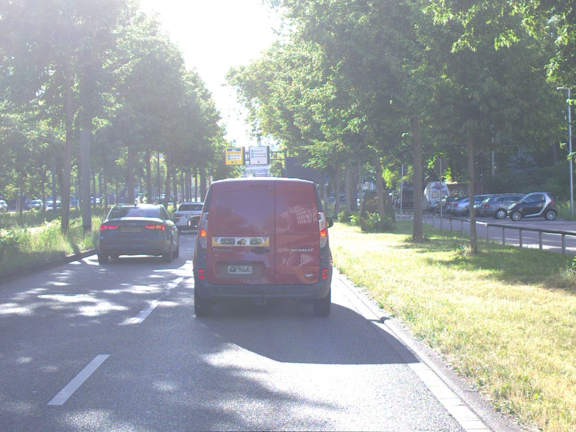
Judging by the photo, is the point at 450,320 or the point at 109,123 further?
the point at 109,123

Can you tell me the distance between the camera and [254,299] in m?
14.6

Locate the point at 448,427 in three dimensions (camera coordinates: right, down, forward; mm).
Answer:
(1076, 1409, 8267)

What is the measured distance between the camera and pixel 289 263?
14.7 m

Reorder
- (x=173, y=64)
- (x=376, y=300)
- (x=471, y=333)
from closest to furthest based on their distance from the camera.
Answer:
(x=471, y=333)
(x=376, y=300)
(x=173, y=64)

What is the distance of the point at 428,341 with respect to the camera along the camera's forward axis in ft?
41.8

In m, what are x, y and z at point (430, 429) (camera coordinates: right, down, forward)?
(0.95, 1.41, 8.19)

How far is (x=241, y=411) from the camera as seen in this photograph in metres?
8.79

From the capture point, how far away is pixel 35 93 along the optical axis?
35.8 m

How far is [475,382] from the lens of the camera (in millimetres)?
9852

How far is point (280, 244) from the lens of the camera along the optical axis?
1463 cm

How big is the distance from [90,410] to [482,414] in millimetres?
2800

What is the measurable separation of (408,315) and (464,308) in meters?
0.79

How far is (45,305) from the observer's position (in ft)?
57.3

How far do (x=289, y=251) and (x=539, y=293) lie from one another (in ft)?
15.1

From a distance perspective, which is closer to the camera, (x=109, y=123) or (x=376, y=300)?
(x=376, y=300)

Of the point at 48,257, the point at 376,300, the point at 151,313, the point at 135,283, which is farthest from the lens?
the point at 48,257

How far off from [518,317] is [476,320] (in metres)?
0.61

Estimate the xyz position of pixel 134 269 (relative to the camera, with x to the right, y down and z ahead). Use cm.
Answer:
(-321, 110, 2574)

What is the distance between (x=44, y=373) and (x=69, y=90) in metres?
29.9

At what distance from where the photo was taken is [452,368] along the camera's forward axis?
10.8 m

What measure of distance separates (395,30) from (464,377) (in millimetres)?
26576

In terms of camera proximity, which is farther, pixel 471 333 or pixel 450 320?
pixel 450 320
